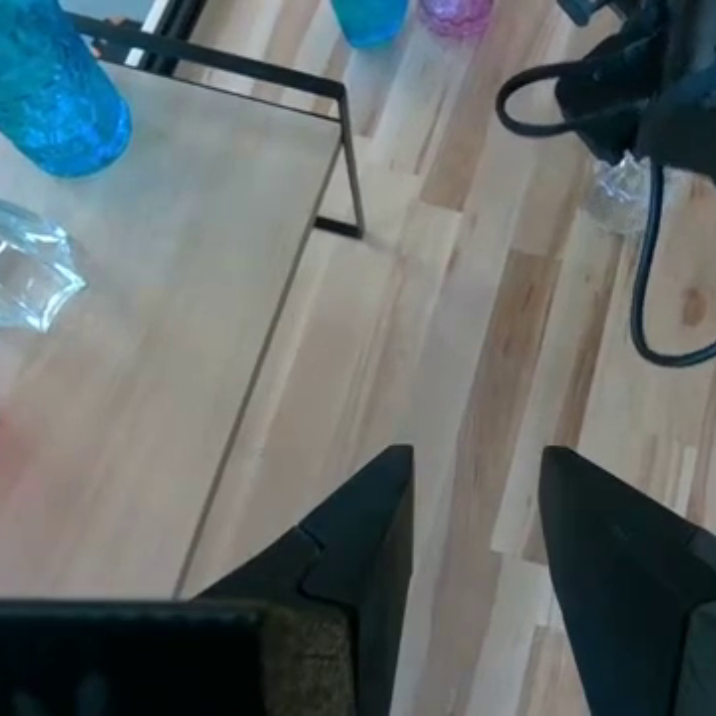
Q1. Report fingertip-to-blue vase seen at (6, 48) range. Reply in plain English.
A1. Straight-line range from the fingertips to the blue vase seen at (6, 48): 0.308 m.

